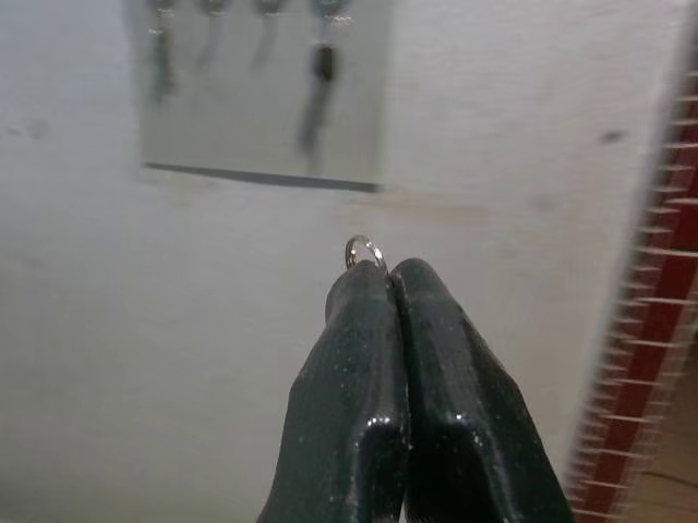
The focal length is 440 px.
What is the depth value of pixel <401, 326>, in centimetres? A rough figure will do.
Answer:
7 centimetres.
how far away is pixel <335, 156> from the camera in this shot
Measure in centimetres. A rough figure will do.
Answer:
43 centimetres.
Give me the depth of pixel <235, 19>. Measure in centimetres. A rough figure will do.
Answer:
41 centimetres.
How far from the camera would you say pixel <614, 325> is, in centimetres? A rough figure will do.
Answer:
41 centimetres.
